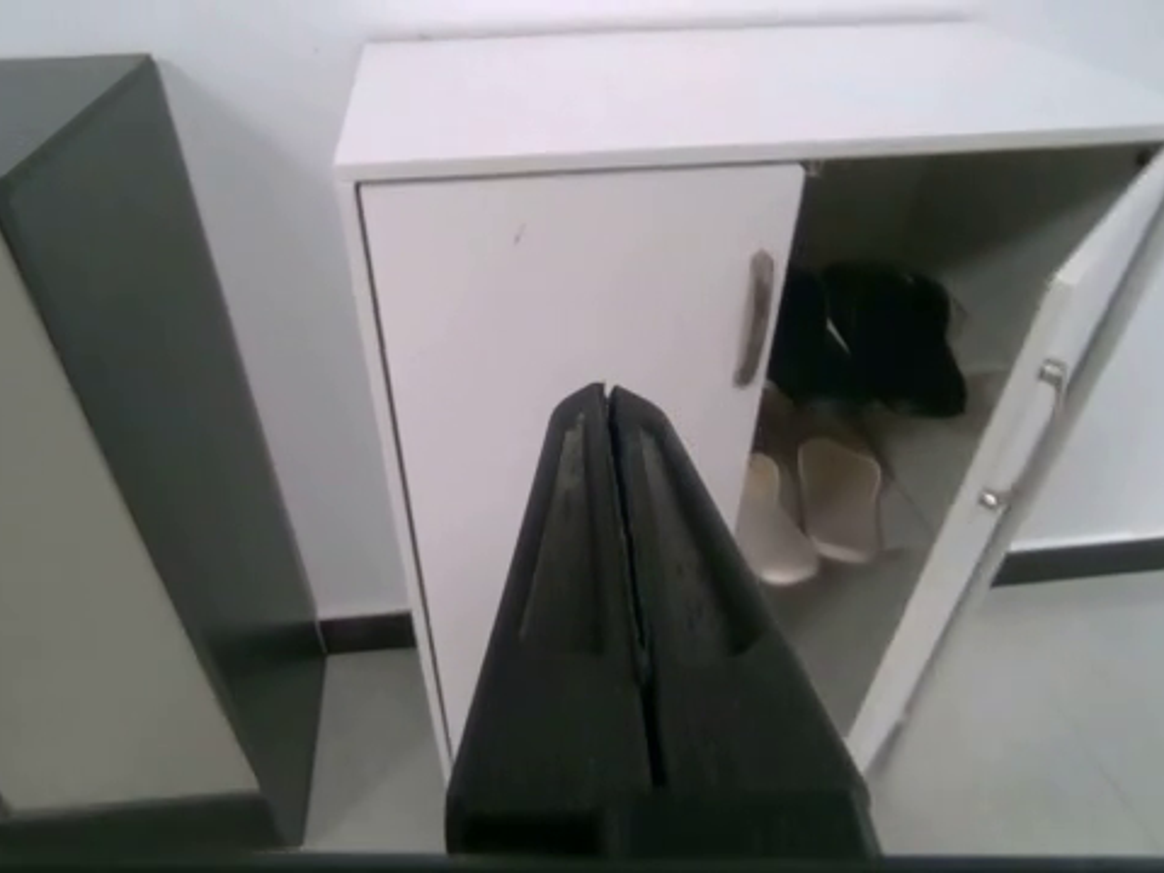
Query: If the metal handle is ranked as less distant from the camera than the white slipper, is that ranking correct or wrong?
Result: correct
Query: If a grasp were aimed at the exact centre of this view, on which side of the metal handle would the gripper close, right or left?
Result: left
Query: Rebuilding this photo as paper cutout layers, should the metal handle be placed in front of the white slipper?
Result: yes
